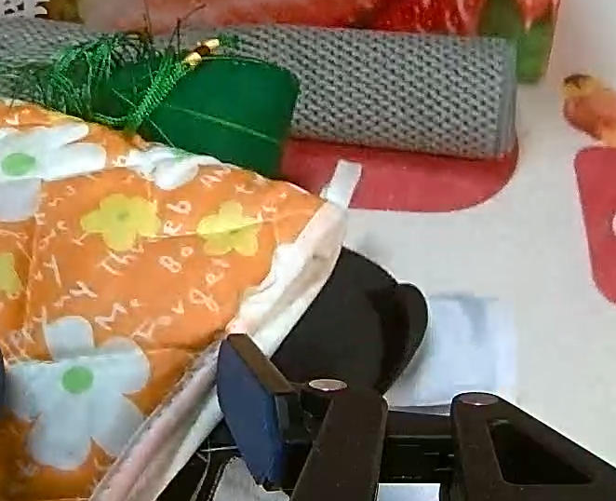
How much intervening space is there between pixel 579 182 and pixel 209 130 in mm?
152

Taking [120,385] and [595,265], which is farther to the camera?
[595,265]

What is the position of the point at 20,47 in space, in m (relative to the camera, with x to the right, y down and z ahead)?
(-0.125, -0.090, 0.279)

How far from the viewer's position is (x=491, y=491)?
0.075m

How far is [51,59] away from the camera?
27.3cm

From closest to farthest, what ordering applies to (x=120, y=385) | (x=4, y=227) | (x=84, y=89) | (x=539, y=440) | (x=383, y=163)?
1. (x=539, y=440)
2. (x=120, y=385)
3. (x=4, y=227)
4. (x=84, y=89)
5. (x=383, y=163)

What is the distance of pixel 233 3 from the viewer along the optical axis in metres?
0.283

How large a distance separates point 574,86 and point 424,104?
0.316ft

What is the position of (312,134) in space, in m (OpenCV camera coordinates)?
(0.002, -0.046, 0.277)

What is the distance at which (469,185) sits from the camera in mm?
272

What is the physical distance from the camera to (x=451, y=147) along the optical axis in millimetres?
268

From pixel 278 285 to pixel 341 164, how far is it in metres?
0.124

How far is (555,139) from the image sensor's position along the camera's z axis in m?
0.286

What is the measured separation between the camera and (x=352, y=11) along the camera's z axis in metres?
0.282

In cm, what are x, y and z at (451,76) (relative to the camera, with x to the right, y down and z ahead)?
(5.7, -6.4, 25.8)

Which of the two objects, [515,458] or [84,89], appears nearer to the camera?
[515,458]

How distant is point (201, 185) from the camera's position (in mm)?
184

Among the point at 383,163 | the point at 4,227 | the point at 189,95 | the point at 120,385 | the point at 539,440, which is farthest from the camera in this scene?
the point at 383,163

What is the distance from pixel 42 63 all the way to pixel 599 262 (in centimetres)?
24.0

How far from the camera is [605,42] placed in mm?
325

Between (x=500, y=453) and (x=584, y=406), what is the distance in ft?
0.469

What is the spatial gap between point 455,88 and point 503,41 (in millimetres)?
29

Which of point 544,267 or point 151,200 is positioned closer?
point 151,200
